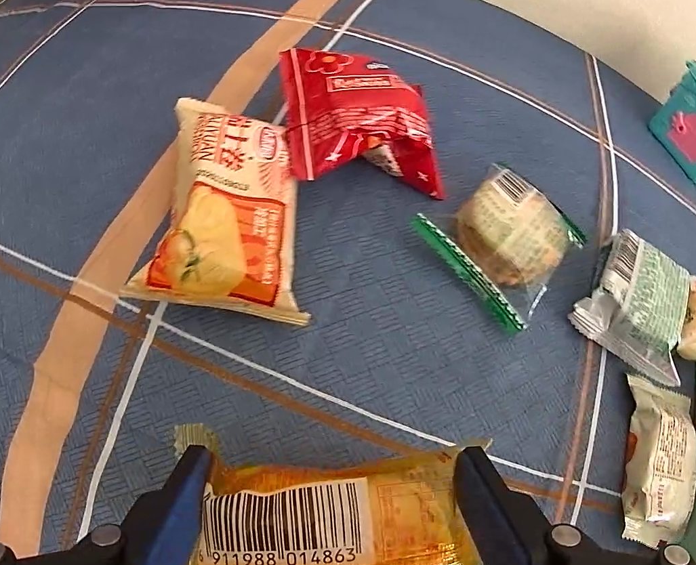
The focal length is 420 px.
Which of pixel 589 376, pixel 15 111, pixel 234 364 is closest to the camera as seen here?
pixel 234 364

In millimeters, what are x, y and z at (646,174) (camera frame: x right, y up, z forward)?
(220, 89, 244)

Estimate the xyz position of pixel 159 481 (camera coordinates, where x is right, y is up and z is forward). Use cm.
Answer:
(-7.0, -7.2, 13.0)

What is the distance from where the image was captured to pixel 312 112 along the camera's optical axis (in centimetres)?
16.6

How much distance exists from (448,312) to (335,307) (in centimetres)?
4.9

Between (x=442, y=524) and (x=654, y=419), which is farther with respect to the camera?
(x=654, y=419)

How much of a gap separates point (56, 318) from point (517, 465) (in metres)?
0.207

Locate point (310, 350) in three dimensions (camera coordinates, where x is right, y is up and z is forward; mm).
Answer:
(-15, -26, 159)

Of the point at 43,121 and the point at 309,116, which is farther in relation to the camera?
the point at 43,121

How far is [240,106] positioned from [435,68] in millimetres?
127

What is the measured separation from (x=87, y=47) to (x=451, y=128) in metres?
0.260

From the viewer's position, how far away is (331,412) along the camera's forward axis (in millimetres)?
151

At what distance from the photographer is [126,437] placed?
134 millimetres

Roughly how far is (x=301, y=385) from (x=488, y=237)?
0.099 metres

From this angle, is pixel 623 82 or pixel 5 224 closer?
pixel 5 224

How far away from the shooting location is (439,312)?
0.174m

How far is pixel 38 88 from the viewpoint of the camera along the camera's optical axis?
20.5 cm

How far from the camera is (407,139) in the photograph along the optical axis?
0.568 ft

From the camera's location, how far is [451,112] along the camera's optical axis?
8.88 inches

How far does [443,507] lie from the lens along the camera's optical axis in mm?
100

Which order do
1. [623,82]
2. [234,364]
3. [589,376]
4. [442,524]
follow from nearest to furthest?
[442,524] < [234,364] < [589,376] < [623,82]

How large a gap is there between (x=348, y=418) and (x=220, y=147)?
0.117 m

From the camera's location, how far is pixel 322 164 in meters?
0.162
